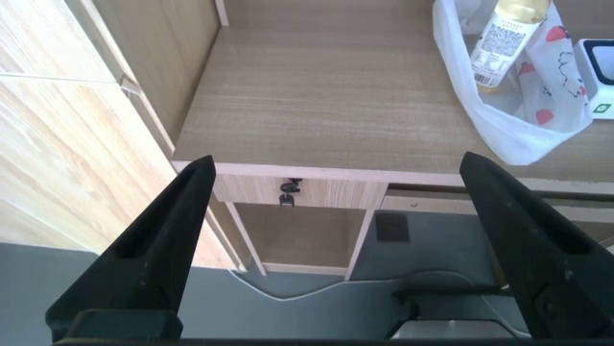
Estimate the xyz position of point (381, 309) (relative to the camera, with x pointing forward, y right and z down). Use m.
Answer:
(1.050, 0.239, 0.419)

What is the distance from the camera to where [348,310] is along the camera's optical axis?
1.047 meters

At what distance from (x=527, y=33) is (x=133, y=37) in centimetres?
52.4

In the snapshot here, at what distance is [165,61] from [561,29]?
0.575 metres

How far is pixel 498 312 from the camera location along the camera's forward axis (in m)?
1.048

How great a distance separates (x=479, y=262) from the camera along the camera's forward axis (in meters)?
1.132

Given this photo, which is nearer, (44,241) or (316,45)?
(316,45)

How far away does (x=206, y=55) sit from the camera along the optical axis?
1.934 feet

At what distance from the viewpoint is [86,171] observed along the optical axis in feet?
1.861

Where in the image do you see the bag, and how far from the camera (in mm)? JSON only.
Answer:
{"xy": [518, 91], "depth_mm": 533}

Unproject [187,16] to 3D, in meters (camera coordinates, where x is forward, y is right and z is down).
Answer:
(0.512, -0.197, -0.268)

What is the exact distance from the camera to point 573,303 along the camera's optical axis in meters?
0.074

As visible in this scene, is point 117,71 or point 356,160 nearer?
point 117,71

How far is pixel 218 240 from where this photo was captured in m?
0.808

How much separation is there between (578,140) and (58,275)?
1.499 m

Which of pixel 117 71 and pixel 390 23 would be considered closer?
pixel 117 71

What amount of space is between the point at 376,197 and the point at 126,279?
499mm

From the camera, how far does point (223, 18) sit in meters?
0.619
